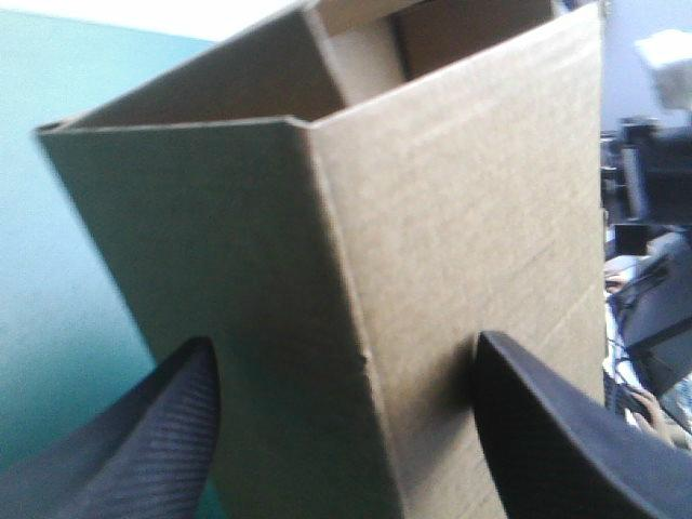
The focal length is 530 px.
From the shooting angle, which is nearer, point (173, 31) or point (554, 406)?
point (554, 406)

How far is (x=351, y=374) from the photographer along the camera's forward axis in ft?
0.323

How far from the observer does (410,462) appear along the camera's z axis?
0.361ft

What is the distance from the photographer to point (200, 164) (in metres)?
0.100

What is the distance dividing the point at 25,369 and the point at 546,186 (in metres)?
0.329

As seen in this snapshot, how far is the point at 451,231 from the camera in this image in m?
0.109

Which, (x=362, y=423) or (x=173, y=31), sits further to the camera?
(x=173, y=31)

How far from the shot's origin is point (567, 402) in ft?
0.283

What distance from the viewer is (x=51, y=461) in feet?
0.237

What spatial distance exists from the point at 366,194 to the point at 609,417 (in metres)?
0.051

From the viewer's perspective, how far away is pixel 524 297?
13.8 centimetres

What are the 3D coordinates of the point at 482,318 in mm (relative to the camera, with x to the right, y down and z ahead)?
(32, 20, 123)

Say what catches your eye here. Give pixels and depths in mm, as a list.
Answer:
- box (453, 194): 108 mm

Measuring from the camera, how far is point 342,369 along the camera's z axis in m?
0.100

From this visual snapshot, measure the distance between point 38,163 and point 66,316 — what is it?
127 millimetres

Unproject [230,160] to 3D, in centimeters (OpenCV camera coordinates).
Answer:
(-1.9, -1.3, 9.3)

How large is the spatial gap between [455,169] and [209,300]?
0.207 feet

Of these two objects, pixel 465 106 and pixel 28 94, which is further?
pixel 28 94
